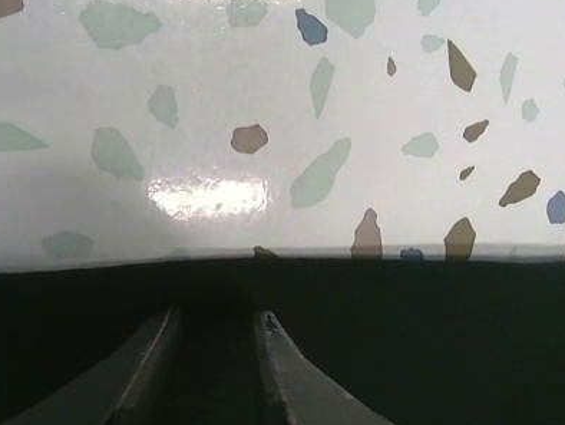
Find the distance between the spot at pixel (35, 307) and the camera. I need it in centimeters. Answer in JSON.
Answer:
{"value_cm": 13.1}
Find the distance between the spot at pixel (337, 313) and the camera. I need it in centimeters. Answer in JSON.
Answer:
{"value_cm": 17.8}
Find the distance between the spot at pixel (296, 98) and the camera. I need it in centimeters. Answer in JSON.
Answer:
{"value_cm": 14.7}
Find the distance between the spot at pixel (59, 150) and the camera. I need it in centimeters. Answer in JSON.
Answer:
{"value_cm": 12.2}
